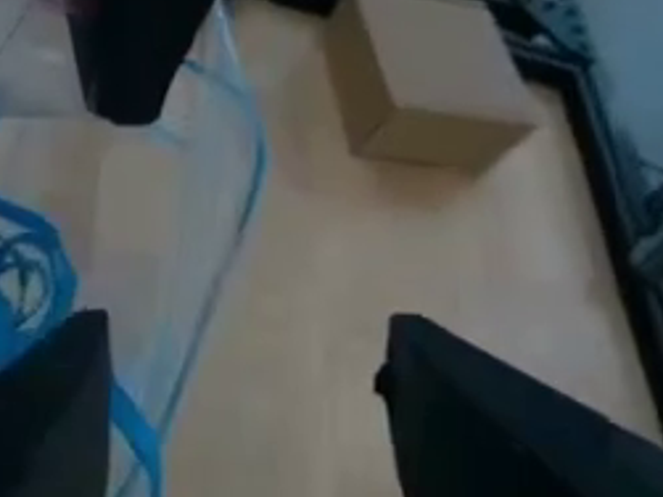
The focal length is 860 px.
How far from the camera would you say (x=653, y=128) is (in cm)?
229.9

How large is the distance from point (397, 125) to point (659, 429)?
231mm

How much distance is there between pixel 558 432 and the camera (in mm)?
77

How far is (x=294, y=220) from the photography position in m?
0.500

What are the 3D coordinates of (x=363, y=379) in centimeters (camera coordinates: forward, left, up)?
(46.3, -1.4, -6.8)

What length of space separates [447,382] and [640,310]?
0.527 m

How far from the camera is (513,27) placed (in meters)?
0.693

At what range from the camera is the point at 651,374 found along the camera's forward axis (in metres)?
0.565

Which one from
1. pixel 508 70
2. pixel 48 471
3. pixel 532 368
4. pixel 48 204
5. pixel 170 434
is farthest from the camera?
pixel 508 70

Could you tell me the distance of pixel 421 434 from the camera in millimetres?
95

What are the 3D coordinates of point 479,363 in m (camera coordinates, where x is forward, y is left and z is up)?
(0.093, -0.014, -0.012)

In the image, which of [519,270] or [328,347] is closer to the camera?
[328,347]

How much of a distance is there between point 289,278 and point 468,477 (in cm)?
39.2

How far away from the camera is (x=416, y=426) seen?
9.6 cm

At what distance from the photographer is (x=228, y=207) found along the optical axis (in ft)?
1.584

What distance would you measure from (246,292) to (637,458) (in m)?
0.390

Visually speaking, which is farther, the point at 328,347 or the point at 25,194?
the point at 328,347

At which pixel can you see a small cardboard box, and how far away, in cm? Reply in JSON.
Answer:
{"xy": [429, 70], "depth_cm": 54.8}
